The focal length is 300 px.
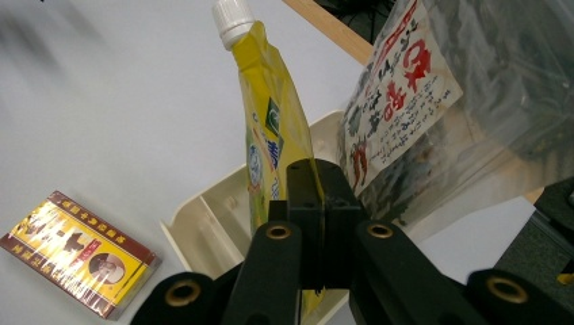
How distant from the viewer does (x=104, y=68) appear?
39.8cm

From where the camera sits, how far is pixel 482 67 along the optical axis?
0.402 feet

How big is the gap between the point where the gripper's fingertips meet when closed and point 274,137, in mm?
30

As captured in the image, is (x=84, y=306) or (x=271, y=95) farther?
(x=84, y=306)

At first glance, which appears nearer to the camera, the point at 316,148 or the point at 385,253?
the point at 385,253

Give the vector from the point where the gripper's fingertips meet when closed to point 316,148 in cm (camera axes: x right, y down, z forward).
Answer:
(2.7, -2.4, 24.2)

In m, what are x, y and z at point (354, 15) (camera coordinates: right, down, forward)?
(0.387, -0.843, 1.682)

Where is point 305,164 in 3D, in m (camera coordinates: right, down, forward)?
(0.007, 0.001, 0.113)

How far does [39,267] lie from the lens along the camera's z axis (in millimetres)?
245

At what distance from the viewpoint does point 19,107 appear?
351mm

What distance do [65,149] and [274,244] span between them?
362 millimetres

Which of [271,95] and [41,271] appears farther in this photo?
[41,271]

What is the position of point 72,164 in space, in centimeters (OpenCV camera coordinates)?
(-23.5, 0.2, 32.1)

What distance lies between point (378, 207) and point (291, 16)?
42.0cm

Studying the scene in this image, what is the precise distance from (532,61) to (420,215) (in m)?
0.081

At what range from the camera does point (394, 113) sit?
0.607 feet

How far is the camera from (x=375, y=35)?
1604 millimetres

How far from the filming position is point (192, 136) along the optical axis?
356mm

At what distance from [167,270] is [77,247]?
7.8 cm

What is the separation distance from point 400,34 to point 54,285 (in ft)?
1.080

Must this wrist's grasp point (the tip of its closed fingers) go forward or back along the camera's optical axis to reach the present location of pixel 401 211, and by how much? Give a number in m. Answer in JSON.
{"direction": "forward", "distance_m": 0.053}

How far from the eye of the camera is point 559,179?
0.092 m

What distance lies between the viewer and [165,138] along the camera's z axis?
1.151 feet

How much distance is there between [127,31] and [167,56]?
0.266 feet

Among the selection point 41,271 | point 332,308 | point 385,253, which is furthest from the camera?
point 41,271

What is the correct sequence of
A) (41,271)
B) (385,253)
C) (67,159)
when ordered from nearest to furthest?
(385,253), (41,271), (67,159)

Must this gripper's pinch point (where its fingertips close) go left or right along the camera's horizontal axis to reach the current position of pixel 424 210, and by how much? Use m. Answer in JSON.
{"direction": "right", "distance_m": 0.061}
